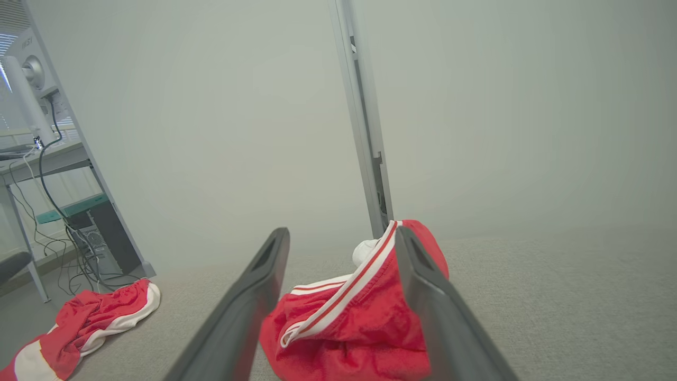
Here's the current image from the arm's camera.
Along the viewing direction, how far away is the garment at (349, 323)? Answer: approximately 22 centimeters
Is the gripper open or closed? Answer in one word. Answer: Open
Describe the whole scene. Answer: Two dark gripper fingers reach over a grey surface where a crumpled piece of red and white fabric lies. Another red and white cloth lies to the left, near a desk with tangled cables and some equipment. Plain pale panels fill most of the background.
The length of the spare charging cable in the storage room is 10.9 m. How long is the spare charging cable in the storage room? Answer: 10.9 m
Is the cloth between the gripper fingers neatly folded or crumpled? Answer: Crumpled
